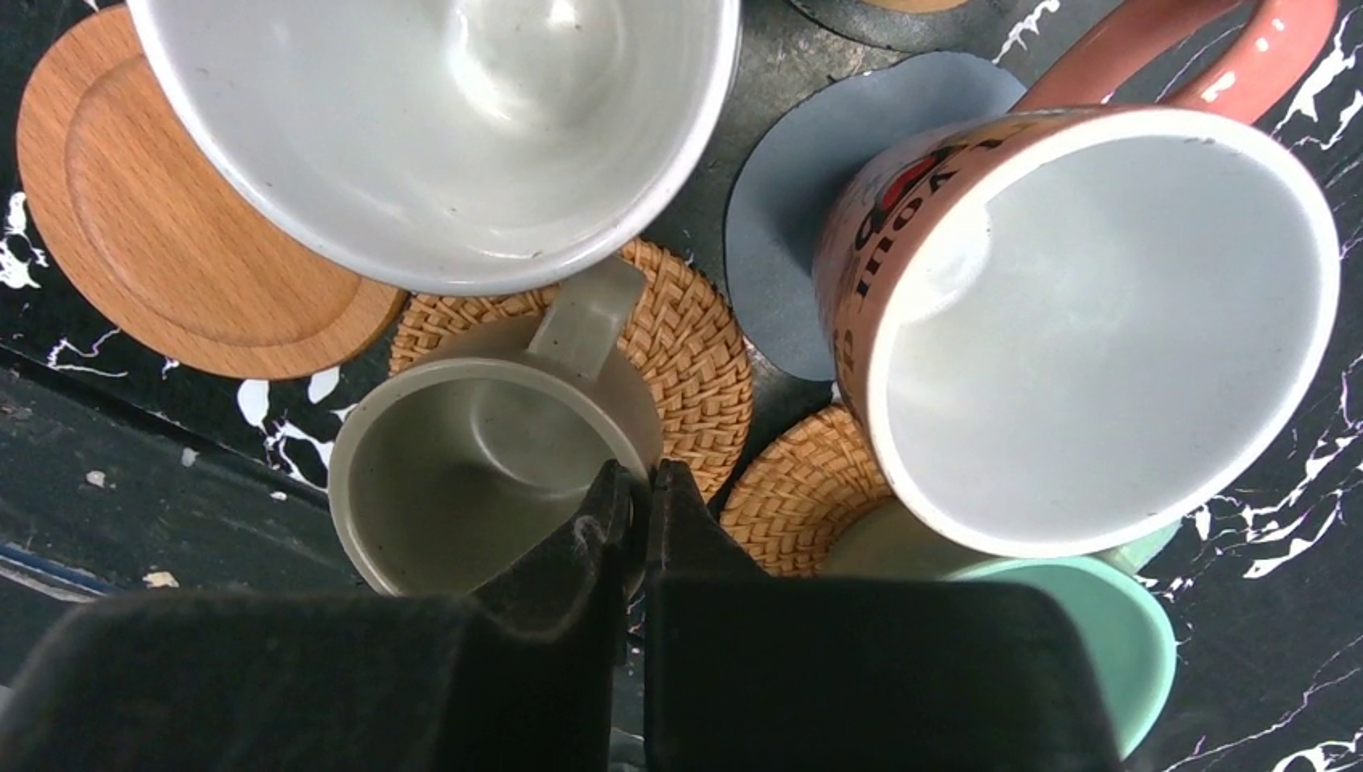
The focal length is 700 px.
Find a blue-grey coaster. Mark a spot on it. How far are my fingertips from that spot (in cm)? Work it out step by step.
Where the fingertips would meet: at (645, 475), depth ≈ 14.9 cm
Blue-grey coaster: at (939, 89), depth ≈ 16.6 cm
Ahead = object depth - fingertip depth = 16.6 - 14.9 = 1.7 cm
Right of the fingertips ≈ 6.9 cm
Down from the fingertips ≈ -9.0 cm
Distance = √(ahead² + right² + down²) = √(1.7² + 6.9² + (-9.0)²) = 11.5 cm
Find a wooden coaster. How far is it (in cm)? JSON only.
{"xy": [172, 256], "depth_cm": 17.1}
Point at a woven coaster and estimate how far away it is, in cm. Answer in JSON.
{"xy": [683, 346], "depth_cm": 18.7}
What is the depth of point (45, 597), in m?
0.218
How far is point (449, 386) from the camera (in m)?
0.168
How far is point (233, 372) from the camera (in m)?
0.183
